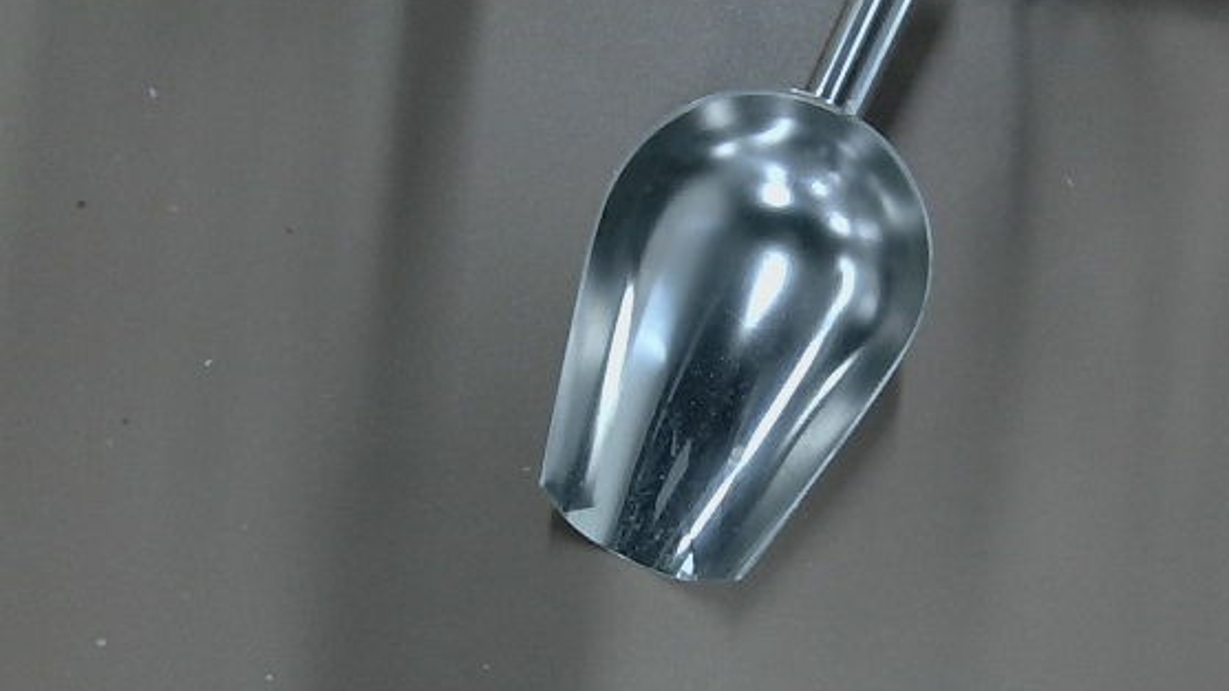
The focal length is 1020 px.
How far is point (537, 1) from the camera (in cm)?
33.5
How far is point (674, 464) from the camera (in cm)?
30.7
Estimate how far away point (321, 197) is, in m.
0.333
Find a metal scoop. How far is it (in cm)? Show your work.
Pixel: (753, 292)
Opposite edges: (612, 185), (928, 285)
Span in the image = sqrt((928 - 612)^2 + (285 - 185)^2) = 331 px
Physical span: about 9.5 cm
Depth = focal length * physical span / span in the image = 1020 * 9.5 / 331 = 29.3 cm
